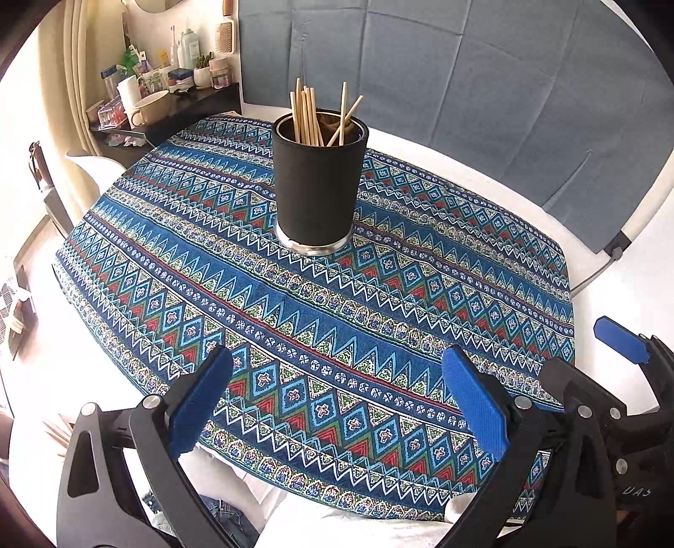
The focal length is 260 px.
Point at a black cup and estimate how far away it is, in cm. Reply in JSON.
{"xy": [316, 181], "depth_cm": 26.4}
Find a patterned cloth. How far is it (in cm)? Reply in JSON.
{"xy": [338, 408], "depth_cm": 25.6}
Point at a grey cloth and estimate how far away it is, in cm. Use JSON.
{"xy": [520, 111], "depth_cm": 36.3}
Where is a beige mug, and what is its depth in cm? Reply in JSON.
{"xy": [151, 109], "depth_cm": 41.4}
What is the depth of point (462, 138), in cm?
49.3
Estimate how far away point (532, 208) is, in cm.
51.0
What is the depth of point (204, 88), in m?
0.58
